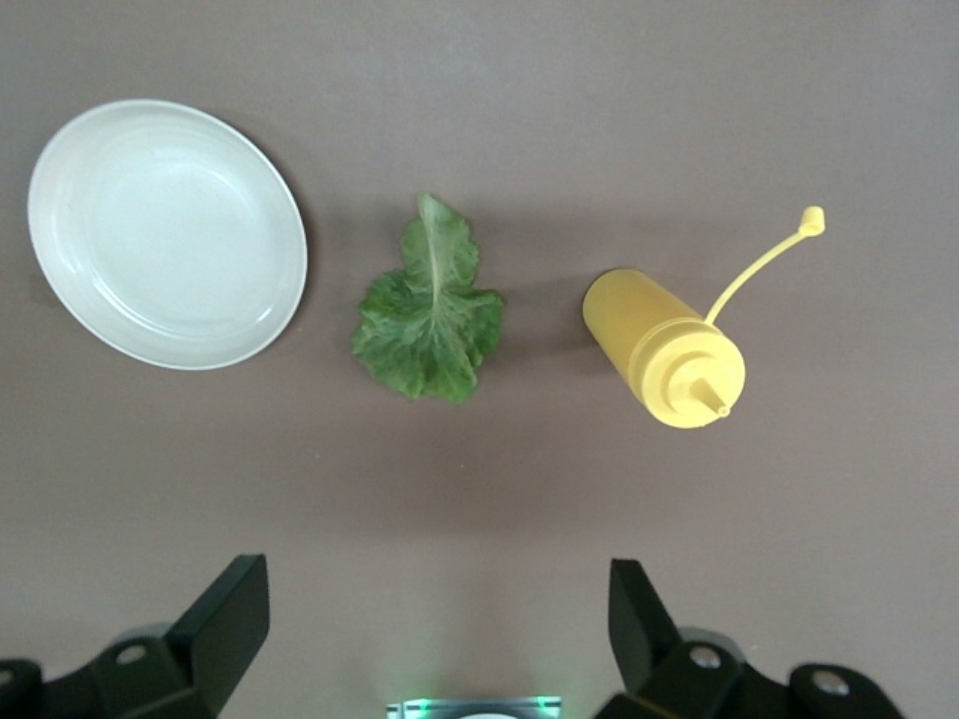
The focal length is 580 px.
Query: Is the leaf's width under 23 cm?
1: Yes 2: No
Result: 1
